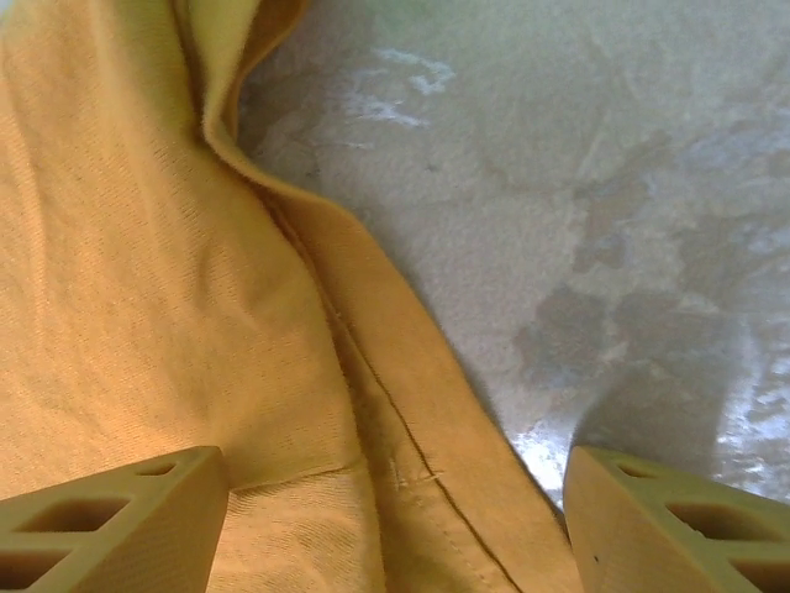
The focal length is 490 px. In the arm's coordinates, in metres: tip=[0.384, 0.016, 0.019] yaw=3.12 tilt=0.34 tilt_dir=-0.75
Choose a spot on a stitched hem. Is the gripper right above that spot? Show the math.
Stitched hem: at (407, 420)
Going straight down, the gripper lands at: (405, 448)
Gap right in the image ≈ 0.001 m
Gap up in the image ≈ 0.006 m
Image right, in the arm's axes = (cos(yaw), sin(yaw)) = (cos(3.12), sin(3.12)) = (-1.000, 0.022)
Image up, in the arm's axes = (-sin(yaw), cos(yaw)) = (-0.022, -1.000)
Move = gap right * image right + gap up * image up = 0.001 * (-1.000, 0.022) + 0.006 * (-0.022, -1.000) = (-0.001, -0.006) m
New position = tip + move = (0.384, 0.016) + (-0.001, -0.006) = (0.383, 0.010) m
Length of the move = sqrt((-0.001)^2 + (-0.006)^2) = 0.006 m
Lined up (within 0.02 m)? 0.006 < 0.02, so yes
